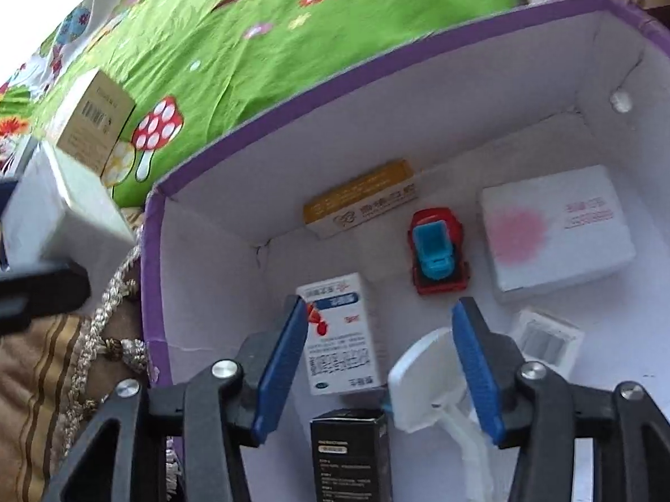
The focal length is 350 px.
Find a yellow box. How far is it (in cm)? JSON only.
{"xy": [390, 185], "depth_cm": 22.4}
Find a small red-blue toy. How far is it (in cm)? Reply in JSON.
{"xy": [437, 234], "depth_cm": 18.8}
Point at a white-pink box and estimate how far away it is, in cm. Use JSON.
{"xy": [556, 231], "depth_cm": 18.3}
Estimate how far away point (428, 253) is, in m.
0.191
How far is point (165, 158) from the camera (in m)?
0.186
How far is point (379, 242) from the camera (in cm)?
24.1
